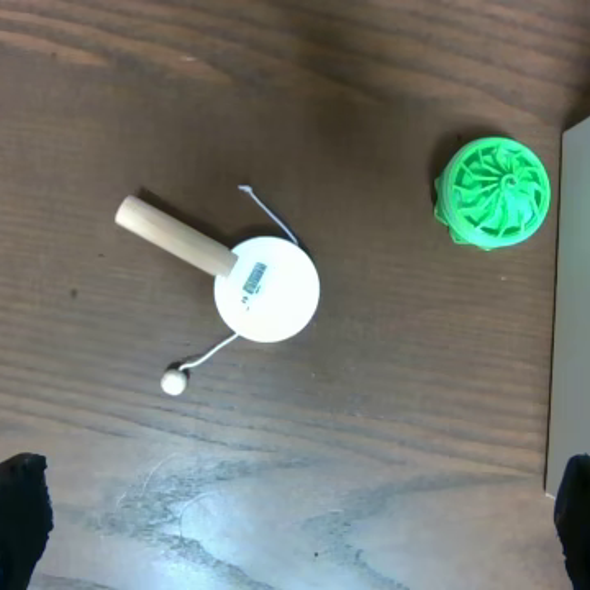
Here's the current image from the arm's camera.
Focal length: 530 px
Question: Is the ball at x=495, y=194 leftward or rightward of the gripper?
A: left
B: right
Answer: B

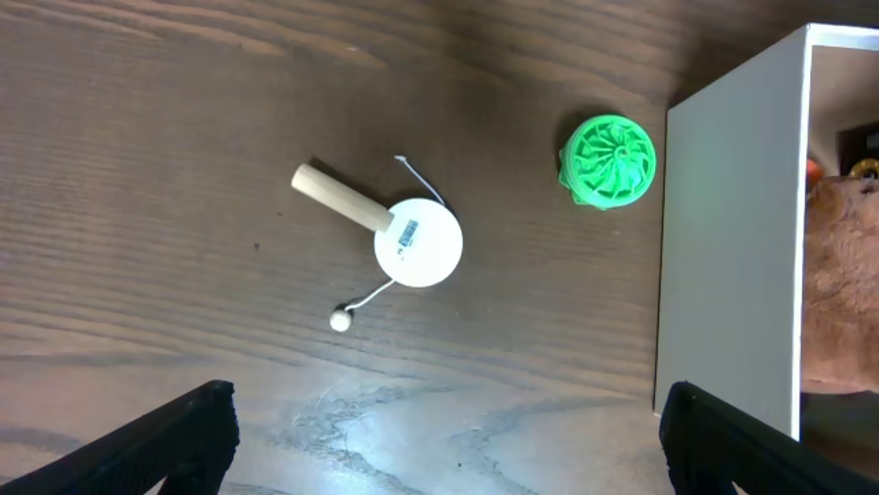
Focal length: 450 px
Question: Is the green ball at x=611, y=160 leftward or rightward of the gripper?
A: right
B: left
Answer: A

